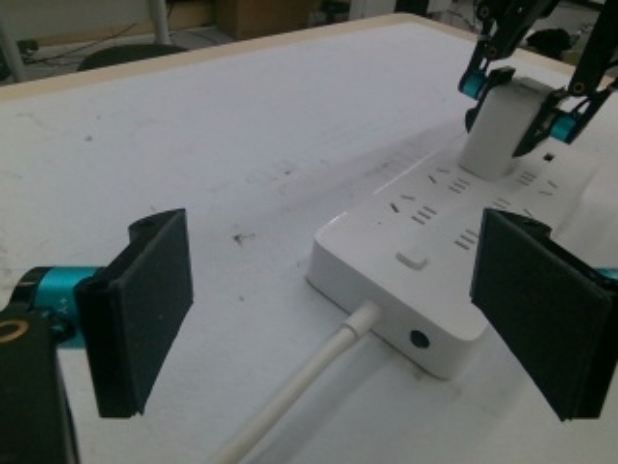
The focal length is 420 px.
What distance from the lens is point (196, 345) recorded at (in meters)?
0.19

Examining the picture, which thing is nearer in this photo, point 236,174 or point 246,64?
point 236,174

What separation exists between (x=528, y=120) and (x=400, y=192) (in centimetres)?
8.1

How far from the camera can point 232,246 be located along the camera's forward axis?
235 mm

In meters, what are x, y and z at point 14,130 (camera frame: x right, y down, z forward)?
(-0.218, -0.075, 0.301)

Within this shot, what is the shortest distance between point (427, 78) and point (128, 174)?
34.0 centimetres

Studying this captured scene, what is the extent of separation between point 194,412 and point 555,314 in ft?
0.45

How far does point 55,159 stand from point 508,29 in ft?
0.98

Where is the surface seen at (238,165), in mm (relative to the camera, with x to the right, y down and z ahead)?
(-50, -47, 297)

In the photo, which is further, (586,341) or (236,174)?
(236,174)

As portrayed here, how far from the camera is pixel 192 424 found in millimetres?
160

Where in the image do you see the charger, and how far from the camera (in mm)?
(499, 132), 247 mm

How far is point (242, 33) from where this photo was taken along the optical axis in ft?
7.95

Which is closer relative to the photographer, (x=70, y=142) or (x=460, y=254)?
(x=460, y=254)

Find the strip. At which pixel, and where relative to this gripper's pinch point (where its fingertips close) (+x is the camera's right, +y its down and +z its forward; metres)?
(425, 240), offset (0.052, -0.003, 0.097)

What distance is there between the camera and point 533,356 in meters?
0.09

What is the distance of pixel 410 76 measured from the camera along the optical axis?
1.516ft

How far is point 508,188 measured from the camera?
0.837 feet

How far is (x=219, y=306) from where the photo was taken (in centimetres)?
20.3
